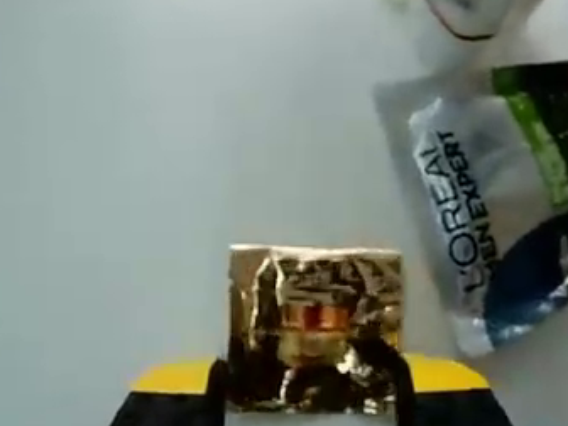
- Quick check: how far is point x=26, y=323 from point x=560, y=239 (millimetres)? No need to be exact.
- 245 millimetres
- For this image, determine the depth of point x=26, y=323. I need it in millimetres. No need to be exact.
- 131 millimetres
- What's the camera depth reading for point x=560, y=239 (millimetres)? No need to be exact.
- 121 millimetres
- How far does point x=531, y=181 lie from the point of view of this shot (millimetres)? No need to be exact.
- 127 millimetres
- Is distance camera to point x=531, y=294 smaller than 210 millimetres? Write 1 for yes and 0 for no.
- 1
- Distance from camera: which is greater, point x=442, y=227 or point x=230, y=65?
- Point x=230, y=65
